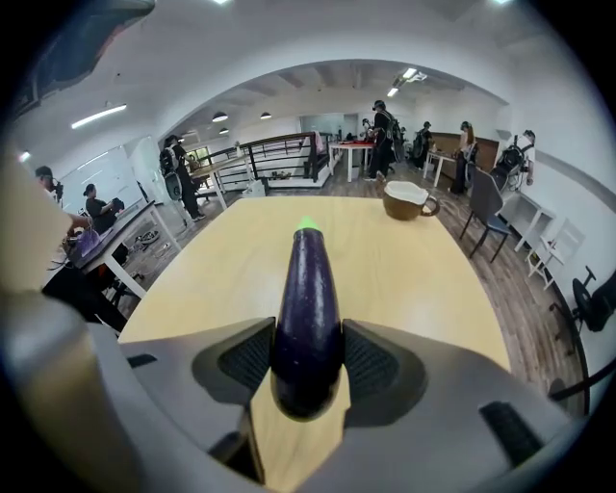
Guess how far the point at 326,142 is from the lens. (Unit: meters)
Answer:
3.281m.
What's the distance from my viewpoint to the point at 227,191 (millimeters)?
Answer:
3266mm.
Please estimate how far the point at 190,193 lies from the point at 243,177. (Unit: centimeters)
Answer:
165.1cm.
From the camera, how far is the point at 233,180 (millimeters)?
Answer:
3440mm.
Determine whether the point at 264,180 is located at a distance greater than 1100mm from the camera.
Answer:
Yes.
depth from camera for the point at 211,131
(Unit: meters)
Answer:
4.447m.
